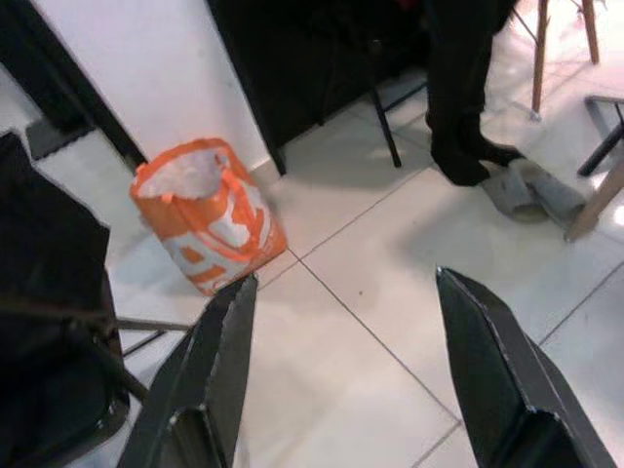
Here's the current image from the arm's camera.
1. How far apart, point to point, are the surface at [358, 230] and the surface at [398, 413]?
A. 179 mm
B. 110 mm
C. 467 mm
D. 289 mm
C
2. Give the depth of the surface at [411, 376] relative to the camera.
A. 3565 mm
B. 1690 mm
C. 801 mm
C
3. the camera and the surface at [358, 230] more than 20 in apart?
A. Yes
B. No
A
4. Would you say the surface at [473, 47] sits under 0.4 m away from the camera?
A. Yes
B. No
B
